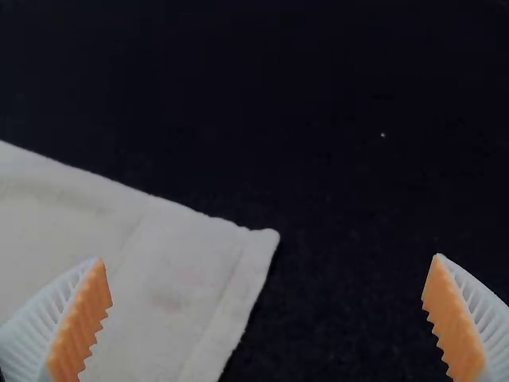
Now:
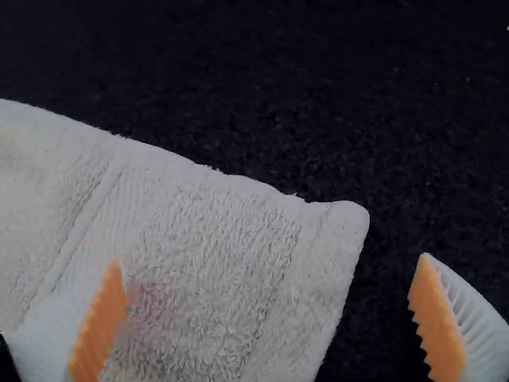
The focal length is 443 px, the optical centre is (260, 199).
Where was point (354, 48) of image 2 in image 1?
[280, 154]
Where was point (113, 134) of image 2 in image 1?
[147, 194]
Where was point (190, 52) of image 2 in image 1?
[190, 152]
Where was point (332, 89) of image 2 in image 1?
[266, 176]
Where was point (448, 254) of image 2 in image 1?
[321, 255]
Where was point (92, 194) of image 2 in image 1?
[138, 224]
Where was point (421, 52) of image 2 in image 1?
[319, 154]
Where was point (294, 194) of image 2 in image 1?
[243, 227]
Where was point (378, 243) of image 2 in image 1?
[284, 250]
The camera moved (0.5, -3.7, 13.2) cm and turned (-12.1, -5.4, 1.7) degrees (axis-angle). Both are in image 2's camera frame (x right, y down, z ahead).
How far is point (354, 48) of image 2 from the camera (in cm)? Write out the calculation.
Same point in image 1: (280, 154)
Lens distortion: too large to triangulate
Estimated depth ~ 15.1 cm
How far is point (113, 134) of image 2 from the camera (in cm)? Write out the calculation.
Same point in image 1: (147, 194)
Lens distortion: too large to triangulate
Estimated depth ~ 14.9 cm
